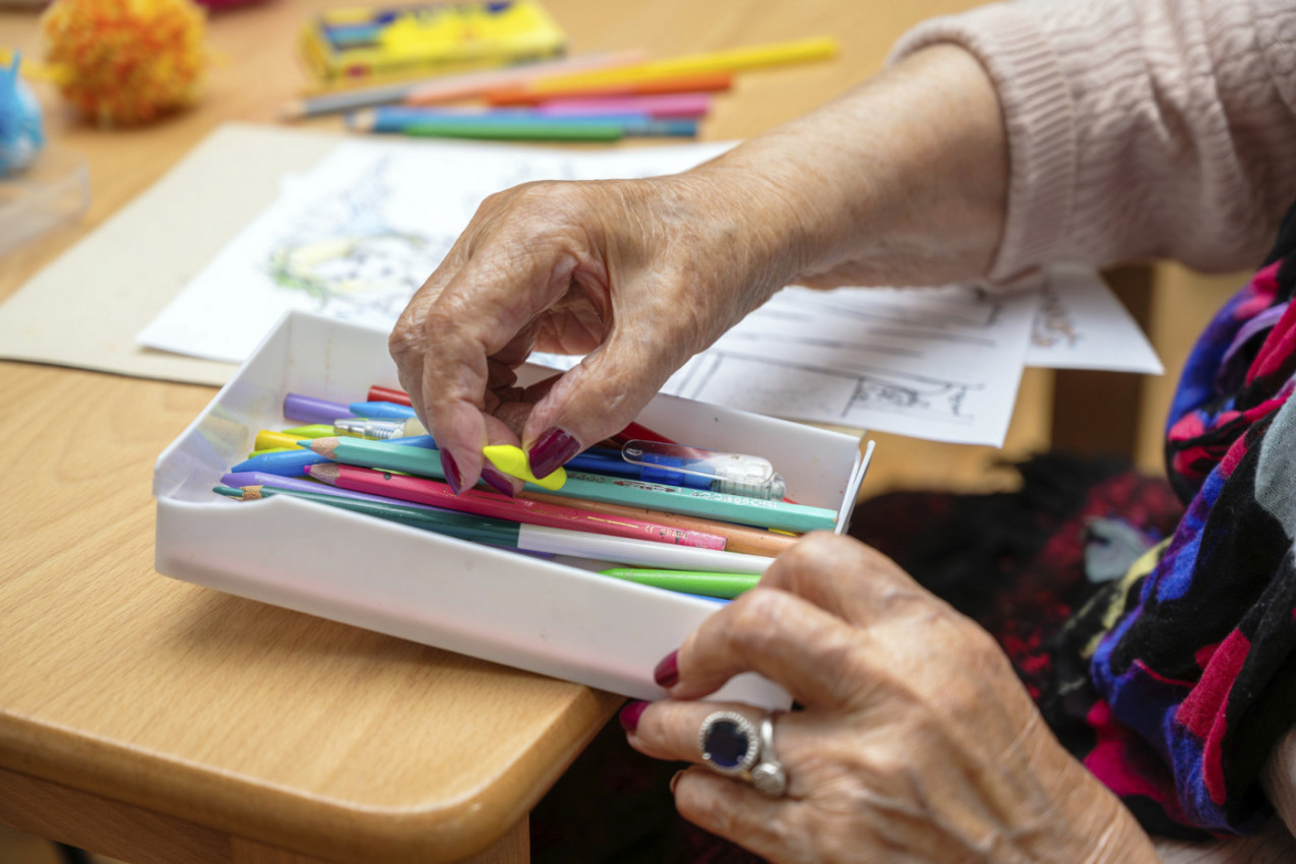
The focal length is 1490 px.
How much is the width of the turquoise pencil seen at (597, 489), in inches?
Around 0.3 in
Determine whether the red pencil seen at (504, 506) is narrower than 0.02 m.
Yes
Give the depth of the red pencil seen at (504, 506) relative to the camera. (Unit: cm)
Around 45.4 cm
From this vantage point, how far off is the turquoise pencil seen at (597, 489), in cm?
Around 46.3 cm
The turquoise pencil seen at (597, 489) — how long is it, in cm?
Around 16.7 cm
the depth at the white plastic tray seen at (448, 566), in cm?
Around 42.5 cm
